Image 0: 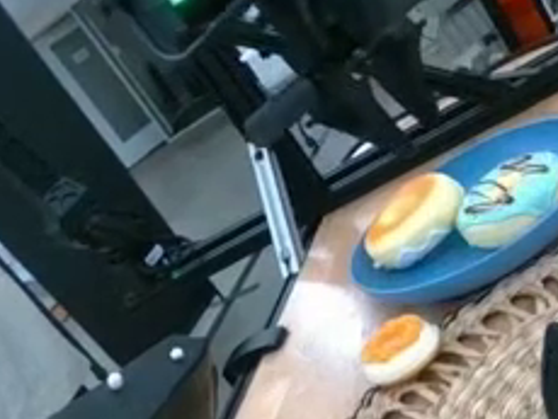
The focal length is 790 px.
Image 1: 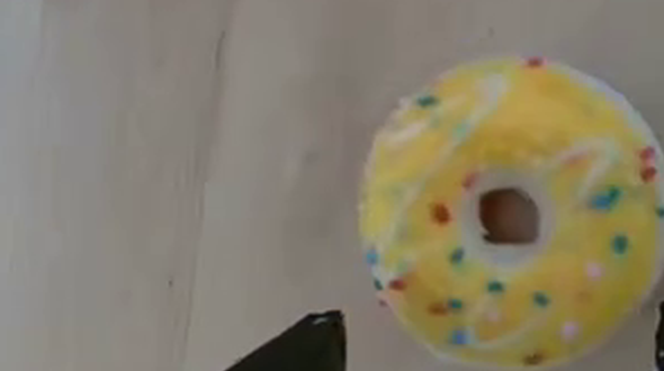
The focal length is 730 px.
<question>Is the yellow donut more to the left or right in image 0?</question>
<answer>Right.</answer>
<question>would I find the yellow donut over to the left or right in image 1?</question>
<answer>Right.</answer>
